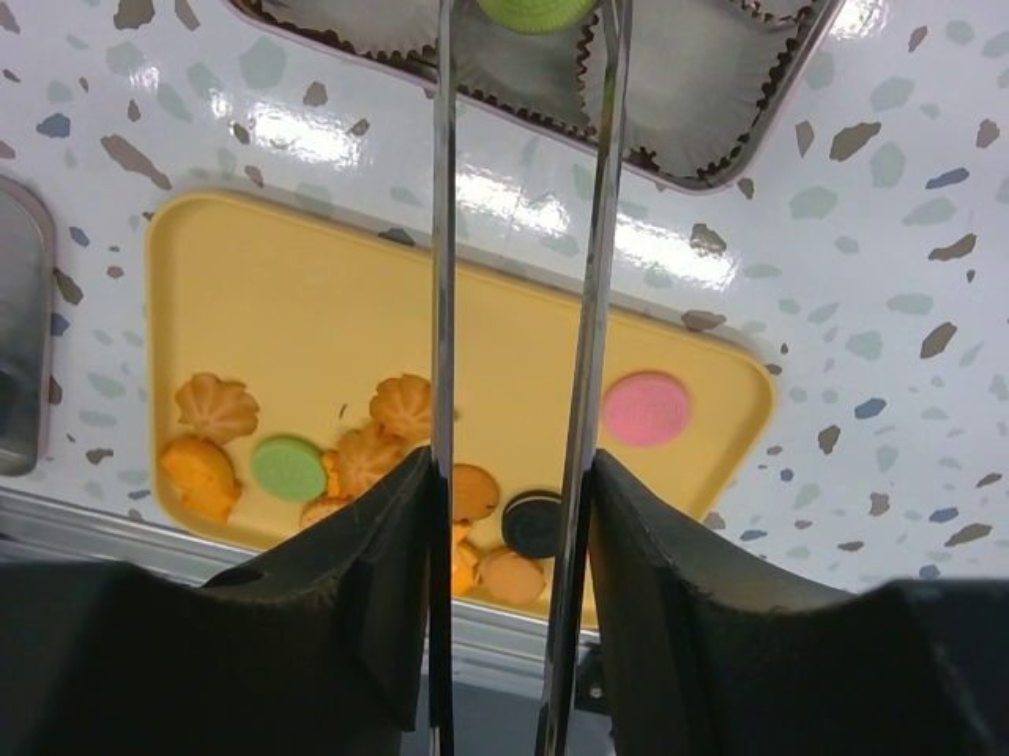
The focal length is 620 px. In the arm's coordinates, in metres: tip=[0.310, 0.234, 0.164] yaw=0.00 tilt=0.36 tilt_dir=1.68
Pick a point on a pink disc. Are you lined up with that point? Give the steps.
Pink disc: at (647, 408)
Spot straight below the gripper: (527, 257)
Error right in the image ≈ 0.062 m
Error up in the image ≈ -0.078 m
Image right, in the arm's axes = (cos(yaw), sin(yaw)) = (cos(0.00), sin(0.00)) = (1.000, 0.000)
Image up, in the arm's axes = (-sin(yaw), cos(yaw)) = (0.000, 1.000)
Move = error right * image right + error up * image up = 0.062 * (1.000, 0.000) + (-0.078) * (0.000, 1.000) = (0.062, -0.078) m
Goal = tip + move = (0.310, 0.234) + (0.062, -0.078) = (0.372, 0.156) m
Length of the move = sqrt(0.062^2 + (-0.078)^2) = 0.100 m
Lined up (within 0.02 m)? 0.100 >= 0.02, so no
